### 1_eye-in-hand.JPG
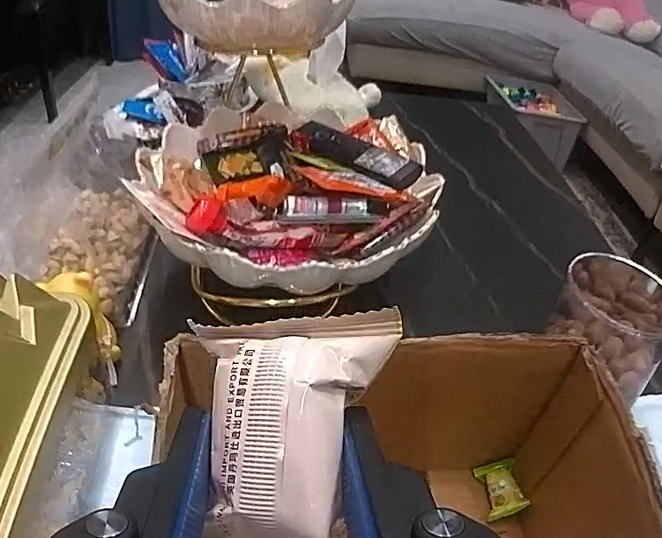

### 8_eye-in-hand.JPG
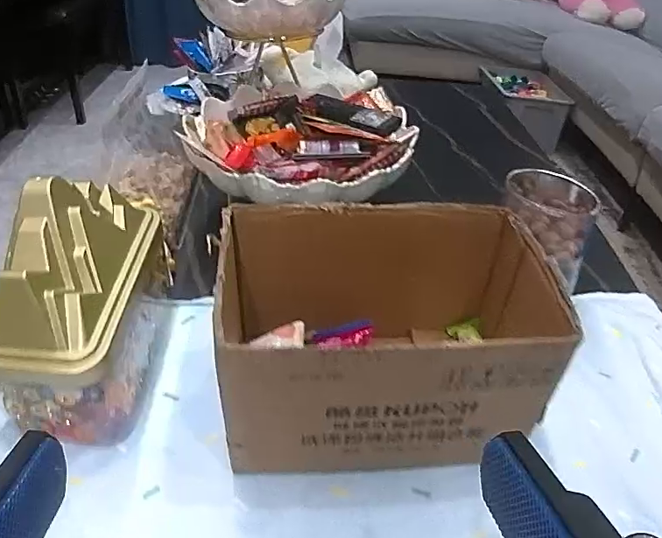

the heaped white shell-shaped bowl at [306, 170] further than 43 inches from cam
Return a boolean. False
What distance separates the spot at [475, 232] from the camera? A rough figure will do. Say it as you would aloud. Seventeen inches.
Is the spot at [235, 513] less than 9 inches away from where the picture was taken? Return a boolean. False
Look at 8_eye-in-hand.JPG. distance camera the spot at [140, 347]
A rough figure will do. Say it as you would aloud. Seventeen inches.
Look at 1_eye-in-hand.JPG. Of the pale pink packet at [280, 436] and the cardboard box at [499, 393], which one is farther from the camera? The cardboard box.
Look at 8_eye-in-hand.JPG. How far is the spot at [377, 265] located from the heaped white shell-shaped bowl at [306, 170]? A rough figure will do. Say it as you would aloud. Seven inches.
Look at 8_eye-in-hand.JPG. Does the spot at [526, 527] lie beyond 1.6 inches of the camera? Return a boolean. True
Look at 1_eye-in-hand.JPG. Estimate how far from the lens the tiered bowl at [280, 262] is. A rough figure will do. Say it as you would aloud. Seventeen inches.
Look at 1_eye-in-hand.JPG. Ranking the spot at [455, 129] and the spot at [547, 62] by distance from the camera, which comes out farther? The spot at [547, 62].
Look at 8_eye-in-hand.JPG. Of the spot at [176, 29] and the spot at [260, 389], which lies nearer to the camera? The spot at [260, 389].
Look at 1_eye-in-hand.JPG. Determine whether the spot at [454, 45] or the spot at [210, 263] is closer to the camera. The spot at [210, 263].
